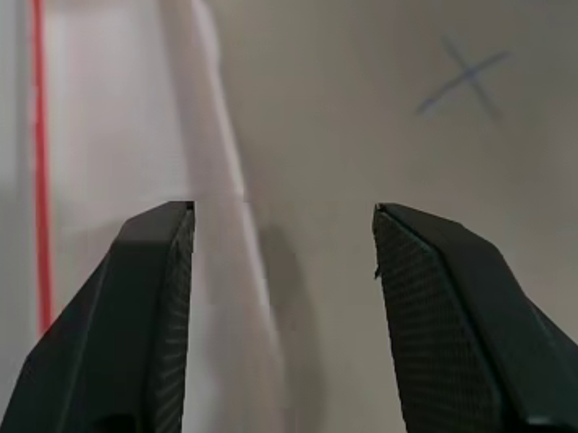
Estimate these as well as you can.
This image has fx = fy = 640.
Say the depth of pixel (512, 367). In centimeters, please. 6.5 centimeters
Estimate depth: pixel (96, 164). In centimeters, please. 13.9 centimeters
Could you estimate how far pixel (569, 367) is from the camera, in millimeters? 66 millimeters
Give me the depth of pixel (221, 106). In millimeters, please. 144 millimeters
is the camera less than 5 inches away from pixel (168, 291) yes
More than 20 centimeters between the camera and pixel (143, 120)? no
